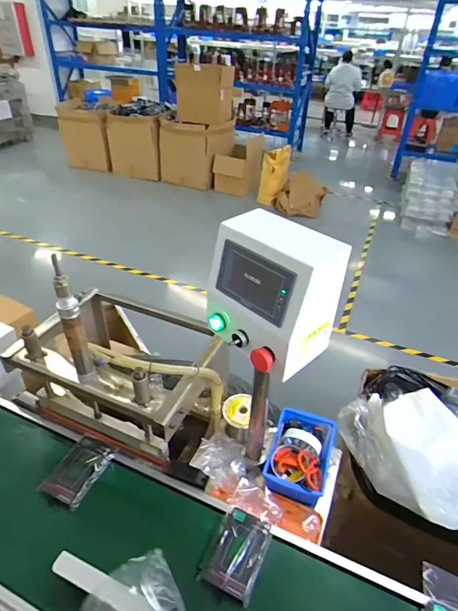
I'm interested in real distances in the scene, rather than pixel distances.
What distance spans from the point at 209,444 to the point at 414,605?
0.470 metres

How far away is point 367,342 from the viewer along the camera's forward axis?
227.9 cm

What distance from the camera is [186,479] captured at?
0.796 meters

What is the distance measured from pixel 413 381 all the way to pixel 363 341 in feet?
3.113

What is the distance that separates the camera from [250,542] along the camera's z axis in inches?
27.43

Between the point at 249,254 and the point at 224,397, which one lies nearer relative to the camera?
the point at 249,254

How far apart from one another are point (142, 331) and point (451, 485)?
1.531 meters

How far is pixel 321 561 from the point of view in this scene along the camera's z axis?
68.8cm

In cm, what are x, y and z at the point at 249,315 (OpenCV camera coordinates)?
(3.2, 1.6, 60.5)

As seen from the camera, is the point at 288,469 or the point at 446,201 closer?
the point at 288,469

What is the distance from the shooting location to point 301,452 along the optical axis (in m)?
0.875

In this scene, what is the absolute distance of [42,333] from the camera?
0.877 metres

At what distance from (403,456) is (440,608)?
17.35 inches

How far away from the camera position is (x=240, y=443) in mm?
948

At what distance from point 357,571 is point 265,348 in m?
0.435

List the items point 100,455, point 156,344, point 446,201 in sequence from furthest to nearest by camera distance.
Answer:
point 446,201 > point 156,344 > point 100,455

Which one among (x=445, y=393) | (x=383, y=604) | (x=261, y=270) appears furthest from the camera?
(x=445, y=393)

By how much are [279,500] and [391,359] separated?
1.774m

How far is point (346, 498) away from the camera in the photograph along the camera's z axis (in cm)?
110.1

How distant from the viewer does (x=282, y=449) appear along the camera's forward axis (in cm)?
89.0

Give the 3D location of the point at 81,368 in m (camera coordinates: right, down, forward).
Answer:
(-0.275, 0.118, 0.730)

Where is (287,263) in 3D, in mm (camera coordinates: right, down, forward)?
(78, -56, 526)

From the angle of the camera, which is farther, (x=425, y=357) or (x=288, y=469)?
(x=425, y=357)
